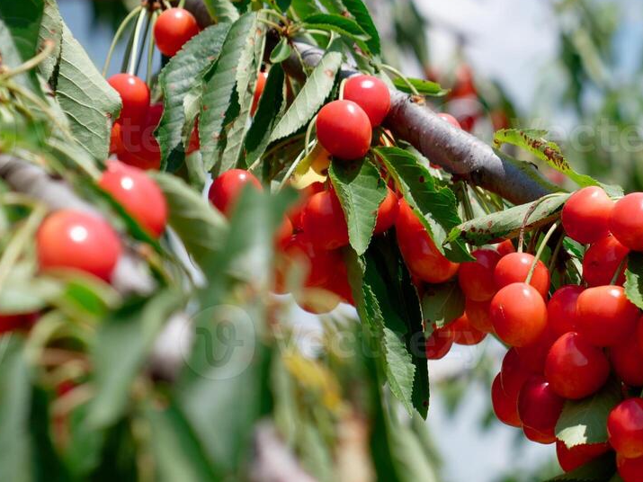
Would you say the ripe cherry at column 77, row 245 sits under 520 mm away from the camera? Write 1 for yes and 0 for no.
1

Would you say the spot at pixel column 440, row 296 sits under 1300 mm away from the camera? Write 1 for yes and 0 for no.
1

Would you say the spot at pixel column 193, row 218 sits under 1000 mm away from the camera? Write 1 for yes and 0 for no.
1

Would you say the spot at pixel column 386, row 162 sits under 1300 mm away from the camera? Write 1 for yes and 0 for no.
1

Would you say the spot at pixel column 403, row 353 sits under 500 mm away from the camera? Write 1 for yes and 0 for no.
0

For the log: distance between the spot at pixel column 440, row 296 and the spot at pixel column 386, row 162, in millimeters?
64 mm.

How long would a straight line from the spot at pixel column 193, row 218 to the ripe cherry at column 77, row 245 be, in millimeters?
74 mm.

